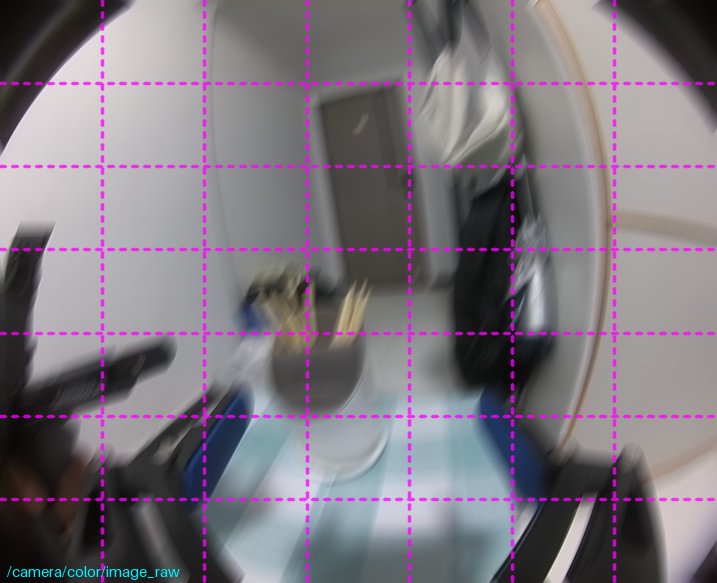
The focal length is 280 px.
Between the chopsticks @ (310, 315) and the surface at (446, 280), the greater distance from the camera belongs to the surface at (446, 280).
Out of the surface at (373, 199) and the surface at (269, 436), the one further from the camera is the surface at (373, 199).
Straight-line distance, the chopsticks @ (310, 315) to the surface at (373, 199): 234.9 cm.
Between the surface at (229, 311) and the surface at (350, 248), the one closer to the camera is the surface at (229, 311).
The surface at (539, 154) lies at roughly 33.4 cm from the camera.
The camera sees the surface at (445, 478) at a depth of 25.5 cm.
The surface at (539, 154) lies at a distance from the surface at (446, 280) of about 222.0 cm.
